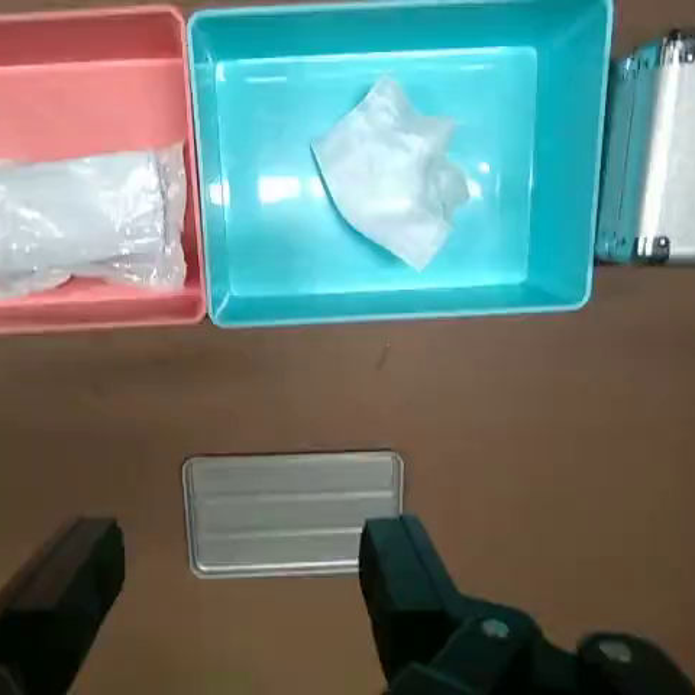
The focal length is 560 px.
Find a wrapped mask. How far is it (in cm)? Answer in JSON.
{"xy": [61, 222], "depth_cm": 53.1}
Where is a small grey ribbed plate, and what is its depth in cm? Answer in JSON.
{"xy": [290, 508], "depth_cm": 61.6}
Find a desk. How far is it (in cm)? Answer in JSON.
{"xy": [536, 433], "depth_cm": 60.1}
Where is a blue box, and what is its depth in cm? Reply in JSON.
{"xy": [391, 307], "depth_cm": 51.0}
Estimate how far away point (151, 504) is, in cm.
61.4
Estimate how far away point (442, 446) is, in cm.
60.4
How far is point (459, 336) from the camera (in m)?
0.576
